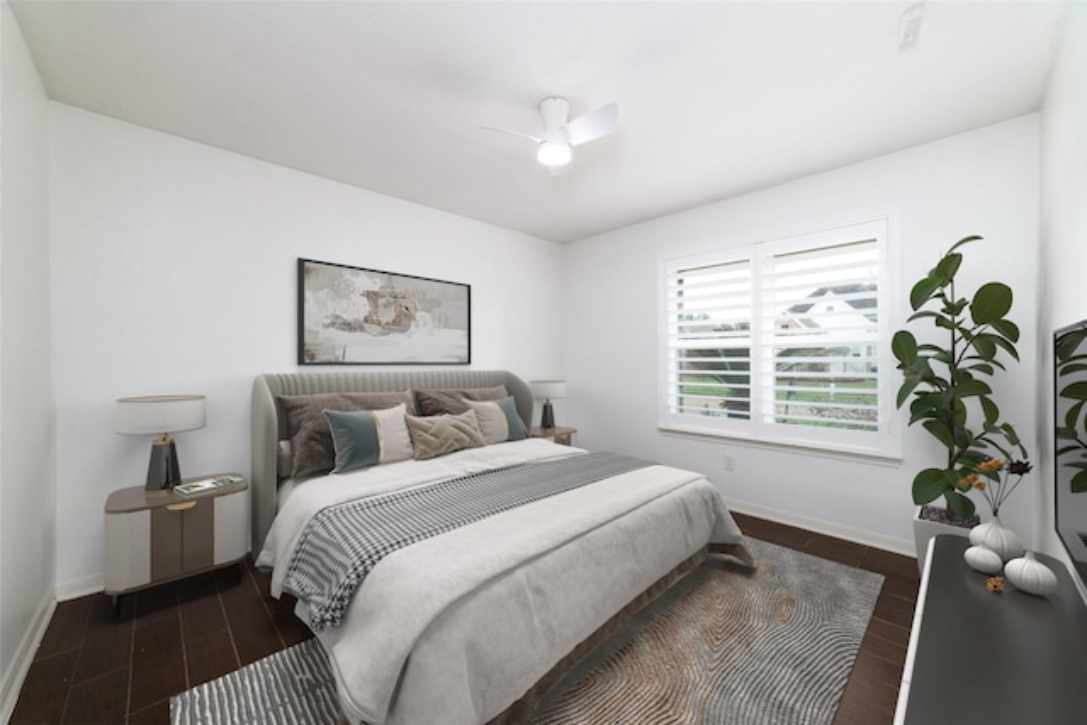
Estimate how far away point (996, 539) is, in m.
1.585
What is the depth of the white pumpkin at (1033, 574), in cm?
136.0
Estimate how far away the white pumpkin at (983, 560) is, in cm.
151.9
